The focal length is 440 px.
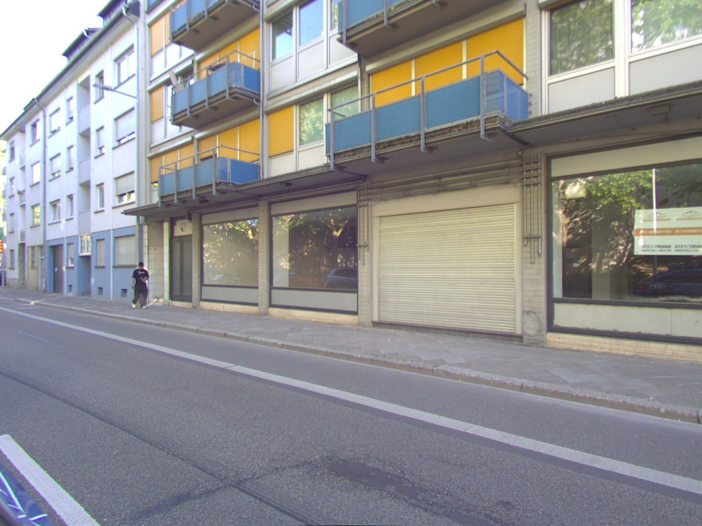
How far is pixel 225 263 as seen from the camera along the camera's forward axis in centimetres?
1655

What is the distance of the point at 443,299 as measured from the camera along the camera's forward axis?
924 centimetres

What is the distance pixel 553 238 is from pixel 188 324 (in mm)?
9543

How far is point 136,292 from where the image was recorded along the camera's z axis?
16614mm

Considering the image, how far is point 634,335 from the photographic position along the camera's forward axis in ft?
22.8

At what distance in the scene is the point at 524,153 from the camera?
8025 millimetres

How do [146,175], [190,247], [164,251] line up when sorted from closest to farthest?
[190,247] < [164,251] < [146,175]

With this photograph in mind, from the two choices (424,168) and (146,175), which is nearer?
(424,168)

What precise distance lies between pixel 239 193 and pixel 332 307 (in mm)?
4340

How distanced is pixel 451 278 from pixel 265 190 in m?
5.95

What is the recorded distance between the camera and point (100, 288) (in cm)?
2218

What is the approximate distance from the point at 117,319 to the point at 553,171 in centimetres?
1382

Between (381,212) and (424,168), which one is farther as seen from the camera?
(381,212)

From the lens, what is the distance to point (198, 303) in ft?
51.6

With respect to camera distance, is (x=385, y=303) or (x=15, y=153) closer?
(x=385, y=303)

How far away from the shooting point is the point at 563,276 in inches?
322

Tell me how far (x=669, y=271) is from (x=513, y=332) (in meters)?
14.0

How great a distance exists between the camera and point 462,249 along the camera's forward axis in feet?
29.4

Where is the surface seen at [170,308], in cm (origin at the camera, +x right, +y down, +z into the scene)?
(-690, 169, 1672)

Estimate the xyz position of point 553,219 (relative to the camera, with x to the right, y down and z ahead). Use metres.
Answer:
(3.57, -0.74, 7.74)

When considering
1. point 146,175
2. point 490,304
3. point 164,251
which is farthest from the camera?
point 146,175

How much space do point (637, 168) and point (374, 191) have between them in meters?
5.29

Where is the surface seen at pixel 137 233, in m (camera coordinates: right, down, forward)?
(-9.03, -1.20, 18.48)
